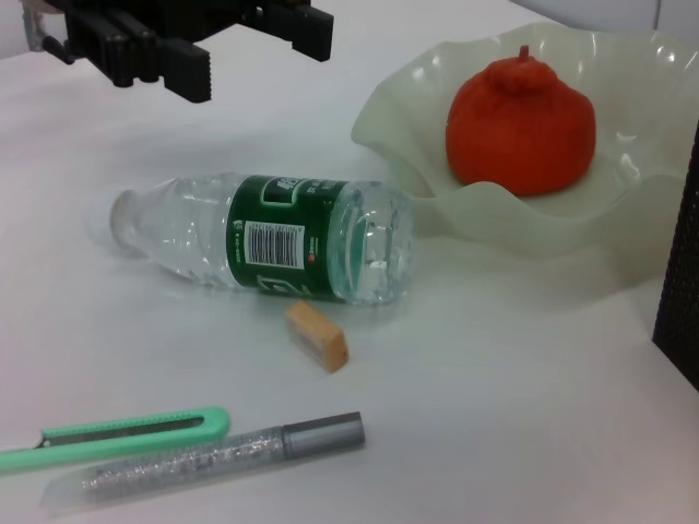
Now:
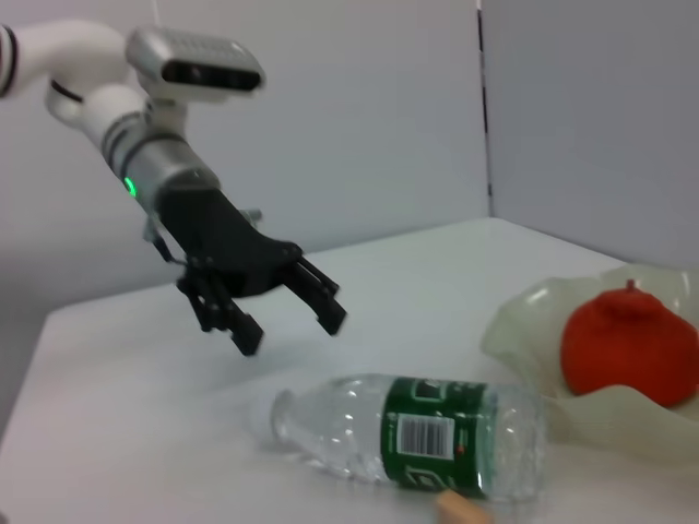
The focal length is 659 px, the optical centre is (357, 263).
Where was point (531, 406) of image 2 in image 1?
[392, 207]
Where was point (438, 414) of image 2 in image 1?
[287, 221]
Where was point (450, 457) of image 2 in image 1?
[301, 267]
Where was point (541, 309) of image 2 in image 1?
[430, 82]
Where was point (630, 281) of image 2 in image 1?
[525, 47]
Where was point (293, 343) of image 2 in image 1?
[162, 125]
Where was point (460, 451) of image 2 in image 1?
[311, 260]
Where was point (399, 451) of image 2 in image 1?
[247, 261]
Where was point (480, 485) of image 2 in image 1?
[335, 292]
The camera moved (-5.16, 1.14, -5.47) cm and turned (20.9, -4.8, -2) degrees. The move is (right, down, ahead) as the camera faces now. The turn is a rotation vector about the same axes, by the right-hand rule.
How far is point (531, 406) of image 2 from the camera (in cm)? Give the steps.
Match in image 1: (392, 207)
Lens distortion: small
Corrected for the turn = (392, 207) rotated by (-20.9, 4.8, 2) degrees = (448, 456)
Disparity in x = 448 - 531 = -83 px
Pixels from centre = 448 - 357 = 91 px
Depth = (focal length * move right - pixels from centre * move ahead) / disparity = (659 * (-5.16) - 91 * (-5.47)) / (-83) = (-3400.44 - (-497.77)) / (-83) = -2902.67 / (-83) = 35.0 cm
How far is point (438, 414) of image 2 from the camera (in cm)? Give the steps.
Match in image 1: (287, 221)
Lens distortion: small
Corrected for the turn = (287, 221) rotated by (-20.9, 4.8, 2) degrees = (338, 466)
Disparity in x = 338 - 438 = -100 px
Pixels from centre = 338 - 357 = -19 px
Depth = (focal length * move right - pixels from centre * move ahead) / disparity = (659 * (-5.16) - (-19) * (-5.47)) / (-100) = (-3400.44 - 103.93) / (-100) = -3504.37 / (-100) = 35.0 cm
